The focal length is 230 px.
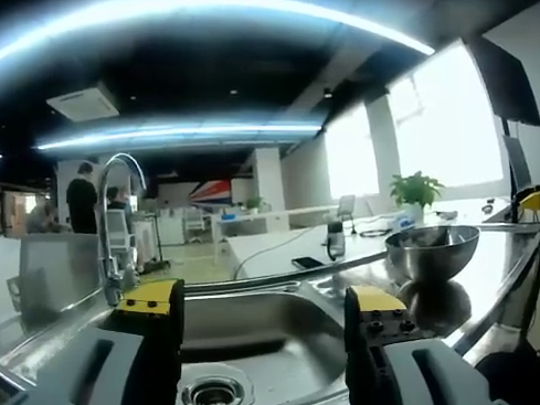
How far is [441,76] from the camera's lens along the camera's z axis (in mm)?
1819

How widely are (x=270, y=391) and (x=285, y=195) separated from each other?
5.82 m

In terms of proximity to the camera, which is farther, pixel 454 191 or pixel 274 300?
pixel 454 191

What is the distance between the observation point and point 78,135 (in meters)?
3.48

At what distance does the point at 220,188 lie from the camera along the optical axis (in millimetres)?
5929

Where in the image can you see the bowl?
(431, 249)

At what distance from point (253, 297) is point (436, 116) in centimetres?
278.0

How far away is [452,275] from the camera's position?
0.30m

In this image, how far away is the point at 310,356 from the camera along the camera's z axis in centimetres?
41.0

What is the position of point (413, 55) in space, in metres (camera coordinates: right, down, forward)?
(1.835, -1.830, 2.104)

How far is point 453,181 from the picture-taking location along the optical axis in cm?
198.8

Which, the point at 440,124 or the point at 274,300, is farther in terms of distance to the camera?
the point at 440,124

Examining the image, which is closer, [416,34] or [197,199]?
[416,34]

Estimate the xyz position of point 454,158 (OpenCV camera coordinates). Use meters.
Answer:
(2.031, -0.455, 1.943)

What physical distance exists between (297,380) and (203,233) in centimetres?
517.2

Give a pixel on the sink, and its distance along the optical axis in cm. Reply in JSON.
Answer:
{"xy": [273, 354], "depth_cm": 45.0}

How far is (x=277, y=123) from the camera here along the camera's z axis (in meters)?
4.46

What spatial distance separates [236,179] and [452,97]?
16.932ft

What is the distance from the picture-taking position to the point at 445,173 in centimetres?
209.3
